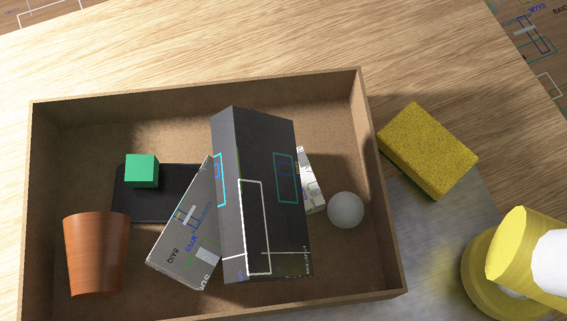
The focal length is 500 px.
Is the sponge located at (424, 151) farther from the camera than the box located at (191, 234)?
yes
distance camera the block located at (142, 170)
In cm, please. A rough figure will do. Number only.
56
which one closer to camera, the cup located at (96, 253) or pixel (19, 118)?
cup located at (96, 253)
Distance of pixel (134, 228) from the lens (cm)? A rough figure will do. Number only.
58
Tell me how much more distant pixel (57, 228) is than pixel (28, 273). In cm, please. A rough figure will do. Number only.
8
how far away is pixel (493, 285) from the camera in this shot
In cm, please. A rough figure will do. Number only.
54
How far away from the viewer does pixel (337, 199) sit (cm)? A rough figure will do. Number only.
56
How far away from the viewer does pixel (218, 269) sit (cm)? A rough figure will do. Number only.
57
